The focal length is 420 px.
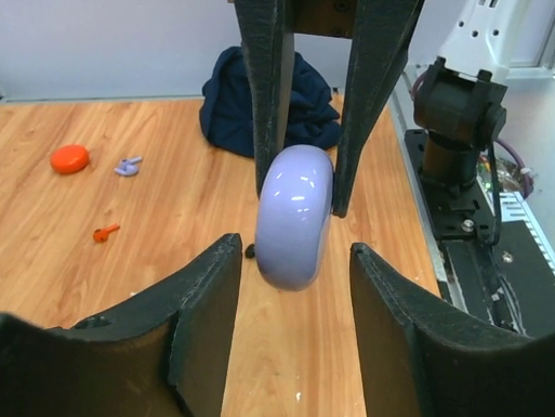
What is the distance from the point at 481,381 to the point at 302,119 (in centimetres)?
54.3

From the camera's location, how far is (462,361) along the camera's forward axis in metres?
0.05

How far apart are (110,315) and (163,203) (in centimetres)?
45.8

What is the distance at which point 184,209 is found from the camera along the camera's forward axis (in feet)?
1.69

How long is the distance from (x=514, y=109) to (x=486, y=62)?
286 mm

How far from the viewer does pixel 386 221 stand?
47.8 centimetres

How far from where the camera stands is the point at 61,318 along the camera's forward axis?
416mm

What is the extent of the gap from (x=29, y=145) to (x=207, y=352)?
25.58 inches

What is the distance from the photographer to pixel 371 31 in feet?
0.39

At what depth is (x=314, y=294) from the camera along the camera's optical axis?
41.7cm

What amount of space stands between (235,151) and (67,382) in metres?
0.55

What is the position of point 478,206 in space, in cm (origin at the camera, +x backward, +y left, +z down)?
(-47.4, -23.1, -0.2)

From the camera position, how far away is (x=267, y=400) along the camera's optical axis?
0.35 m

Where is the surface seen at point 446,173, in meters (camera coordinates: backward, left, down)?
(-0.482, -0.196, -0.040)

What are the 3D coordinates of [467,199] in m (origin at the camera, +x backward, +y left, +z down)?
(-0.481, -0.221, -0.010)

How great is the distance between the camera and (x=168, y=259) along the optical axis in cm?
46.1

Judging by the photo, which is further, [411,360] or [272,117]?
[272,117]

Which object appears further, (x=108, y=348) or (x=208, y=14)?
(x=208, y=14)

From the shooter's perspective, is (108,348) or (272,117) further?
(272,117)

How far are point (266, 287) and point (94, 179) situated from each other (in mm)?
295

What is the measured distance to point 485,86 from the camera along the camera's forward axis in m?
0.39

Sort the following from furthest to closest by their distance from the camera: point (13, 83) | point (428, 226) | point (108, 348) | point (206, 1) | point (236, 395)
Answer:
point (13, 83)
point (206, 1)
point (428, 226)
point (236, 395)
point (108, 348)

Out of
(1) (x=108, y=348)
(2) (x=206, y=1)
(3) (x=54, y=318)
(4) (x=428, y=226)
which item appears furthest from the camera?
(2) (x=206, y=1)
